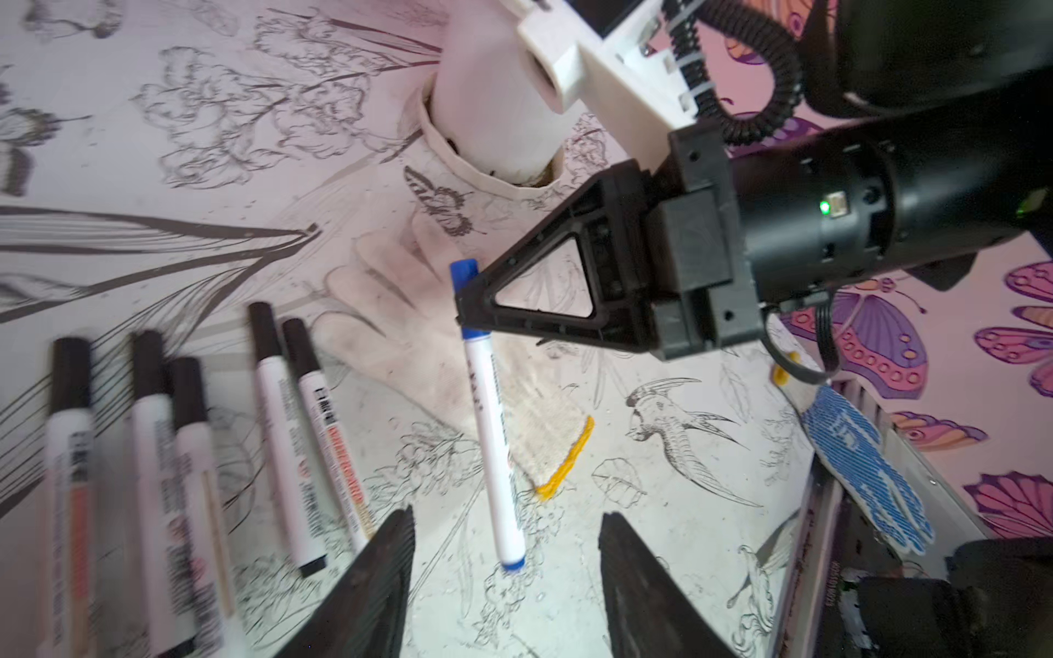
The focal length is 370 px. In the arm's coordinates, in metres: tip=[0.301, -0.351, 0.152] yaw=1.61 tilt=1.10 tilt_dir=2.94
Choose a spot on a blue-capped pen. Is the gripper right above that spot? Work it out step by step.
Blue-capped pen: pixel (491, 449)
Spot straight below the gripper: (401, 557)
Gap right in the picture ≈ 0.014 m
Gap up in the picture ≈ 0.033 m
Picture right, in the arm's axes = (cos(yaw), sin(yaw)) = (cos(1.61), sin(1.61)) = (-0.039, 0.999)
Picture up, in the arm's axes = (-sin(yaw), cos(yaw)) = (-0.999, -0.039)
Move = gap right × picture right + gap up × picture up = 0.014 × (-0.039, 0.999) + 0.033 × (-0.999, -0.039) = (-0.034, 0.013) m
New position = tip + move = (0.301, -0.351) + (-0.034, 0.013) = (0.267, -0.338) m
Distance to move = √((-0.034)² + 0.013²) = 0.036 m
Lined up (within 0.02 m)? 0.036 ≥ 0.02, so no
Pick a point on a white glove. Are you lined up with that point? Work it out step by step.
White glove: pixel (399, 341)
Spot straight below the gripper: (401, 557)
Gap right in the picture ≈ -0.020 m
Gap up in the picture ≈ 0.117 m
Picture right, in the arm's axes = (cos(yaw), sin(yaw)) = (cos(1.61), sin(1.61)) = (-0.039, 0.999)
Picture up, in the arm's axes = (-sin(yaw), cos(yaw)) = (-0.999, -0.039)
Move = gap right × picture right + gap up × picture up = -0.020 × (-0.039, 0.999) + 0.117 × (-0.999, -0.039) = (-0.116, -0.025) m
New position = tip + move = (0.301, -0.351) + (-0.116, -0.025) = (0.185, -0.376) m
Distance to move = √((-0.116)² + (-0.025)²) = 0.119 m
Lined up (within 0.02 m)? 0.119 ≥ 0.02, so no
